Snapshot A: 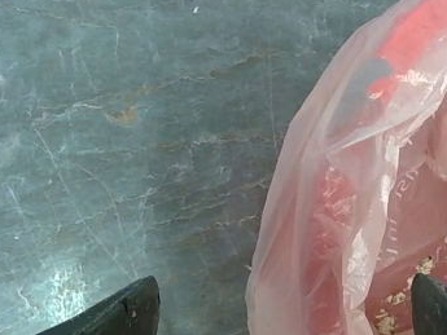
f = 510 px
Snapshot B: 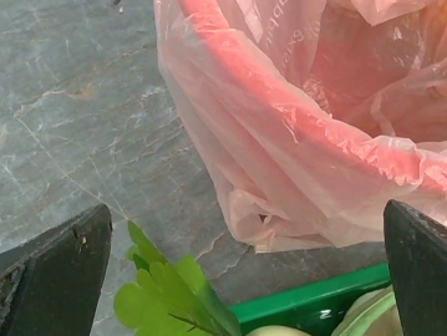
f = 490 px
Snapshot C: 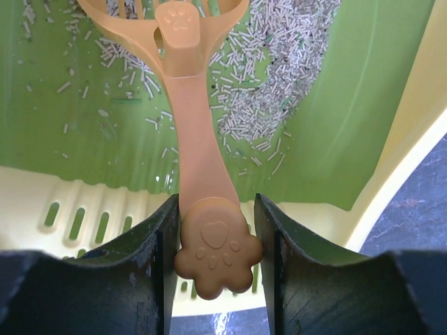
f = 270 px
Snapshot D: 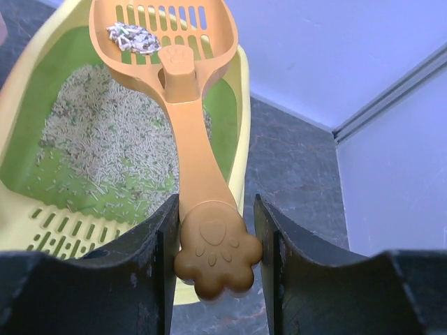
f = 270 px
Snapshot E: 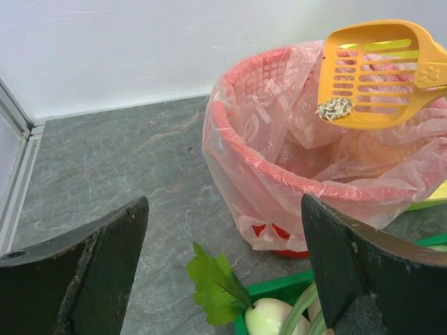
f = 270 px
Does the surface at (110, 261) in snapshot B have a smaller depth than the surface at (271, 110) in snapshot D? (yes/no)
Yes.

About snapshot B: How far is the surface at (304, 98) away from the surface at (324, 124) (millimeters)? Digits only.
13

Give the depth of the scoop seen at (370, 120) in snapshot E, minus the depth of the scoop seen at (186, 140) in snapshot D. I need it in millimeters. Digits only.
136

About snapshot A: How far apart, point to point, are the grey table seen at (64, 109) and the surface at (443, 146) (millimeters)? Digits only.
245

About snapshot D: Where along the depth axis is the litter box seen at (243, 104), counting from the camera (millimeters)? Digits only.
341

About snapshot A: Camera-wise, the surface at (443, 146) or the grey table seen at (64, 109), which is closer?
surface at (443, 146)

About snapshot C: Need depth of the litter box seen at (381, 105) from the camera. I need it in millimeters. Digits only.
197

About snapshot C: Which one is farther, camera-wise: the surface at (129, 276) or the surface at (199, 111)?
surface at (199, 111)

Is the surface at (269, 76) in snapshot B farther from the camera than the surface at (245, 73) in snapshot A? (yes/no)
No.

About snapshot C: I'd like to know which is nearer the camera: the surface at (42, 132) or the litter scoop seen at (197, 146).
litter scoop seen at (197, 146)

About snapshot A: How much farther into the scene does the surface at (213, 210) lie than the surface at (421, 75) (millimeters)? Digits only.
204

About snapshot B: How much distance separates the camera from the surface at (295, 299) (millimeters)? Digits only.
306

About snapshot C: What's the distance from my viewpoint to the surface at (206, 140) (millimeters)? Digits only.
147

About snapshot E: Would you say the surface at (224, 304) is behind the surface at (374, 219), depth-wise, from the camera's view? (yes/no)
Yes.

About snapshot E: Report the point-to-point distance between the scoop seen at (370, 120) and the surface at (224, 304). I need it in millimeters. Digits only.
243

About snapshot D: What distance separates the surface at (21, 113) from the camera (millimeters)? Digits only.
314

